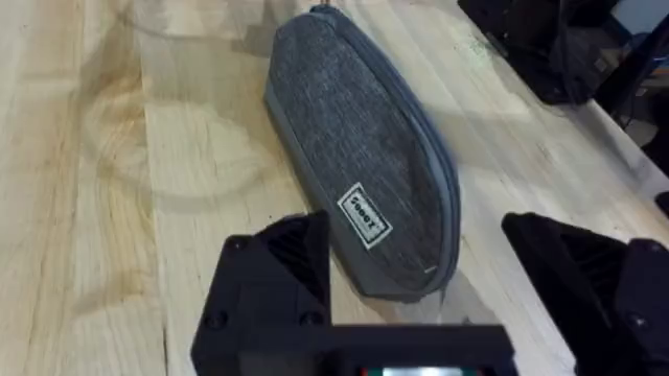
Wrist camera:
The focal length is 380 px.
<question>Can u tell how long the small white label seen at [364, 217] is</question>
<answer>0.036 m</answer>
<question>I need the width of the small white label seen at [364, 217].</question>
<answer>0.018 m</answer>
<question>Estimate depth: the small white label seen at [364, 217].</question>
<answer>0.227 m</answer>
